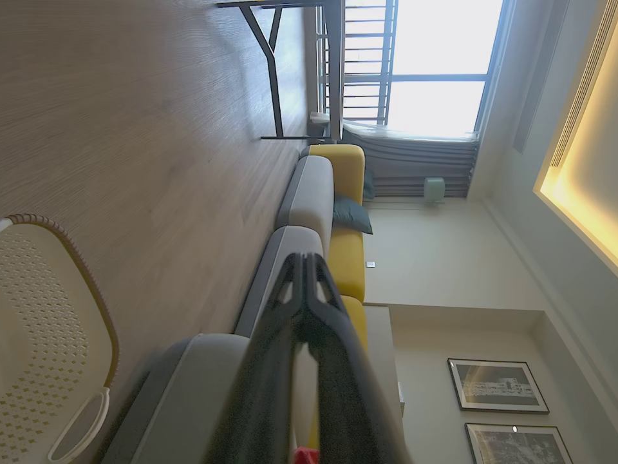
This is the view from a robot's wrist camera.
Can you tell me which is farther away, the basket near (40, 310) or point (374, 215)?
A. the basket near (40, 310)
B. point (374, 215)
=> B
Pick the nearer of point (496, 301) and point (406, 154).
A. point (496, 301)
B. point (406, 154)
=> A
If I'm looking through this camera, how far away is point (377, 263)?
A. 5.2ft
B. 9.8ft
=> B
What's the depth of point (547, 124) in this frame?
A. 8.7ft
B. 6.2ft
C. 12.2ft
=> A
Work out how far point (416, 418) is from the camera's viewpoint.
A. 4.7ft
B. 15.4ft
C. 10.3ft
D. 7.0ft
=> D
